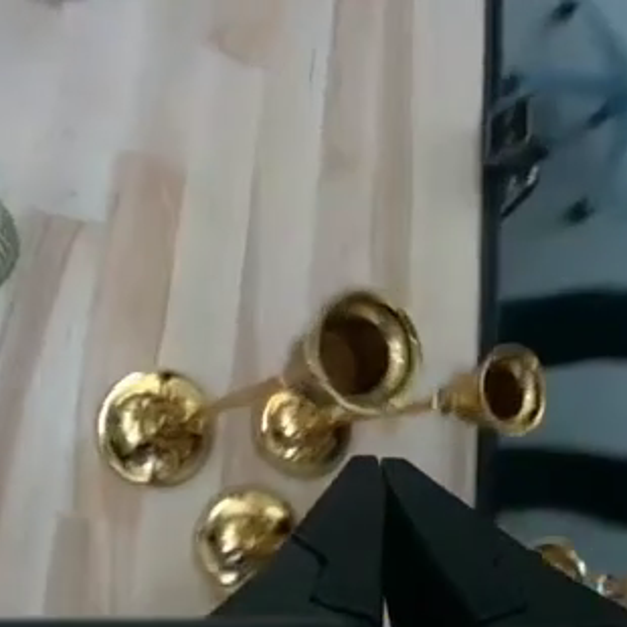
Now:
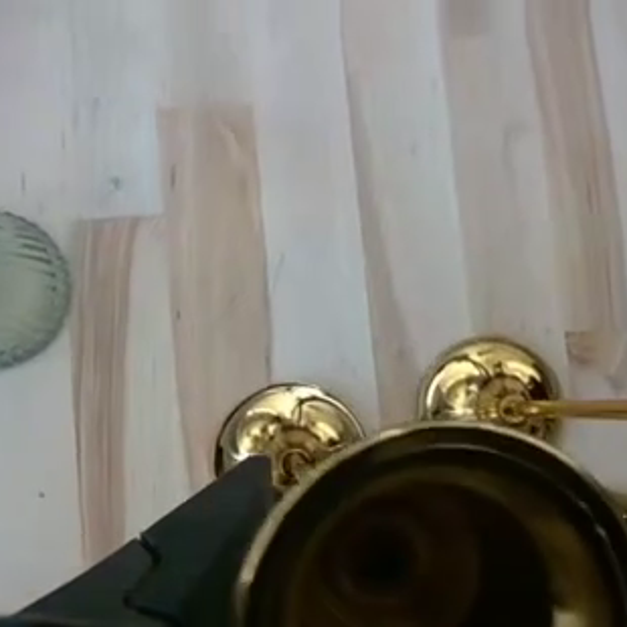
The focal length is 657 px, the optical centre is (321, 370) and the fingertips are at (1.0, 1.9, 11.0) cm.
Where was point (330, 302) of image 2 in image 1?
[210, 322]
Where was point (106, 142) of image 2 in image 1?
[70, 162]
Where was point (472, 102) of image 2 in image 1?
[333, 214]
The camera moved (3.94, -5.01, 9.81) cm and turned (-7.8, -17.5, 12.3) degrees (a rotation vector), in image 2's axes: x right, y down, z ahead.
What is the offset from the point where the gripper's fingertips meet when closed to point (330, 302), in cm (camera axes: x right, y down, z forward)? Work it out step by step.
Same point in image 1: (210, 322)
Lens distortion: small
Without the rotation = (210, 322) rotated by (7.8, 17.5, -12.3) degrees = (393, 235)
Parallax in y = 235 - 302 = -67 px
Pixels from centre = 235 - 370 = -135 px
Depth = (focal length · move down - pixels from centre · move ahead) / parallax = (657 · (-5.01) - (-135) · 9.81) / (-67) = (-3291.57 - (-1324.35)) / (-67) = -1967.22 / (-67) = 29.4 cm
Right of the camera = (x - centre x) · depth / focal length = (330 - 321) · 29.4 / 657 = 0.4 cm
Down from the camera = (y - centre y) · depth / focal length = (302 - 370) · 29.4 / 657 = -3.0 cm
From the fingertips = (right, down, depth) - fingertips = (0.4, -3.0, 29.4) - (1.0, 1.9, 11.0) = (-0.6, -4.9, 18.4) cm
Between the fingers? no
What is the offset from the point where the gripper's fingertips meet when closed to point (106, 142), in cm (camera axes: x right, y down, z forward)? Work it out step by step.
Same point in image 1: (70, 162)
Lens distortion: small
Without the rotation = (70, 162) rotated by (7.8, 17.5, -12.3) degrees = (228, 116)
Parallax in x = 228 - 106 = 122 px
Pixels from centre = 228 - 321 = -93 px
Depth = (focal length · move right - pixels from centre · move ahead) / parallax = (657 · 3.94 - (-93) · 9.81) / 122 = (2588.58 - (-912.33)) / 122 = 3500.91 / 122 = 28.7 cm
Right of the camera = (x - centre x) · depth / focal length = (106 - 321) · 28.7 / 657 = -9.4 cm
Down from the camera = (y - centre y) · depth / focal length = (142 - 370) · 28.7 / 657 = -10.0 cm
From the fingertips = (right, down, depth) - fingertips = (-9.4, -10.0, 28.7) - (1.0, 1.9, 11.0) = (-10.4, -11.9, 17.7) cm
Between the fingers? no
